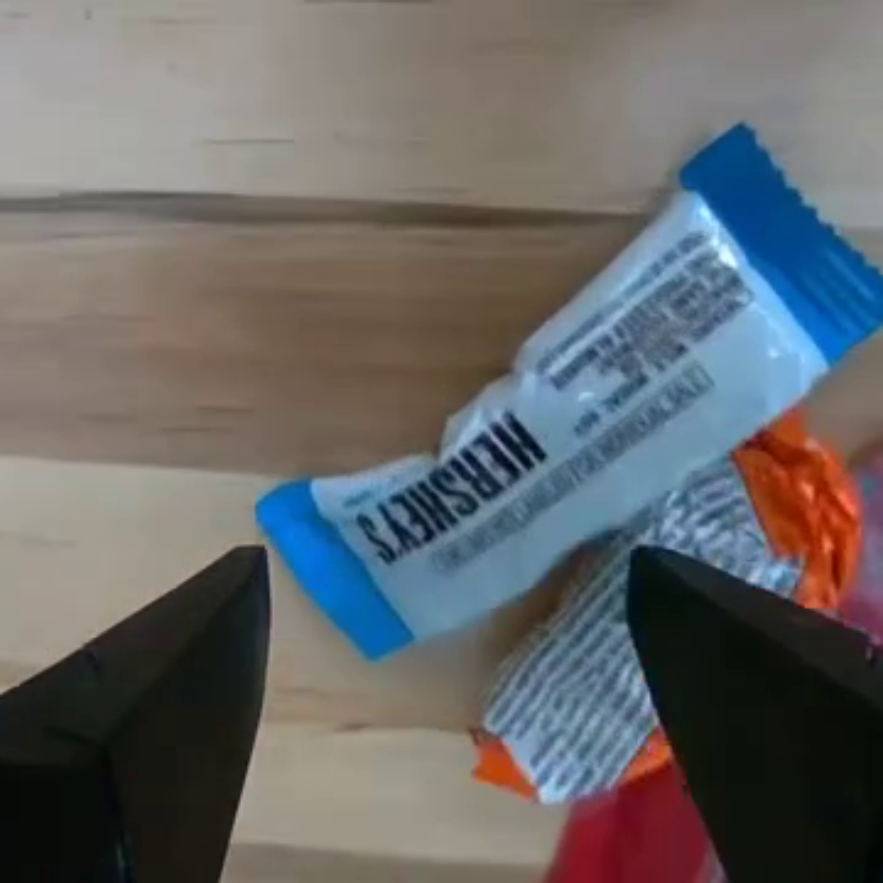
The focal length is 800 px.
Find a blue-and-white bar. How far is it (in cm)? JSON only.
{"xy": [582, 393], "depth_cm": 10.4}
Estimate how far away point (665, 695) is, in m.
0.096
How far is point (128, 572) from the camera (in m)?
0.141
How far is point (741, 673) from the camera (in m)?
0.079
